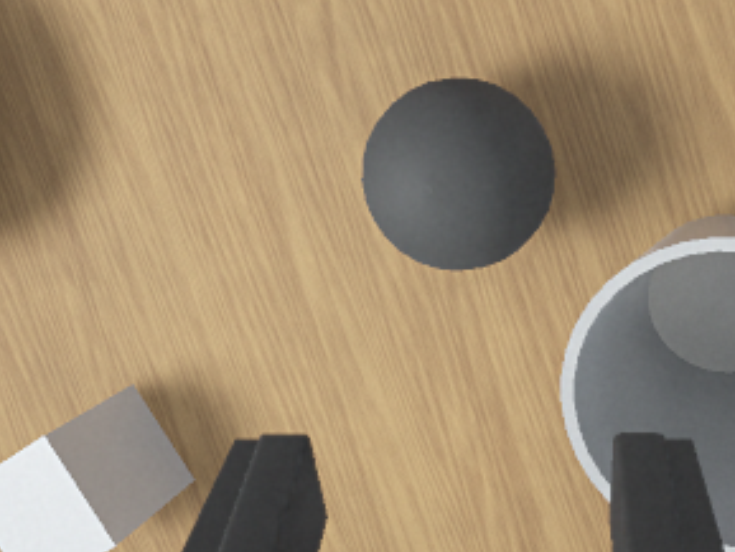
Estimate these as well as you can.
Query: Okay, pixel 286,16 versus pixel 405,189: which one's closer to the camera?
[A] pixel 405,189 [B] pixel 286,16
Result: [A] pixel 405,189
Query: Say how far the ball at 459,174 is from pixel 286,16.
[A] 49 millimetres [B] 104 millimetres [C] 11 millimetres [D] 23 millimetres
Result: [B] 104 millimetres
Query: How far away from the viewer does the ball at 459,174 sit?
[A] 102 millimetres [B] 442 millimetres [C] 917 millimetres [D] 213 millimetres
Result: [D] 213 millimetres
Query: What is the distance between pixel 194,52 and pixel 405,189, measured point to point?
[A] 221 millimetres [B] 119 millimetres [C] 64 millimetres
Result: [B] 119 millimetres
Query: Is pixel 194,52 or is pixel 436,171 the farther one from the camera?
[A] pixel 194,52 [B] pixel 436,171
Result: [A] pixel 194,52
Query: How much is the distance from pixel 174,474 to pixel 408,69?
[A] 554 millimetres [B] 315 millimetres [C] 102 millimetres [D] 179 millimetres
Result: [D] 179 millimetres
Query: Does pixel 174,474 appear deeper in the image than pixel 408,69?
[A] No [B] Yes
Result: [B] Yes
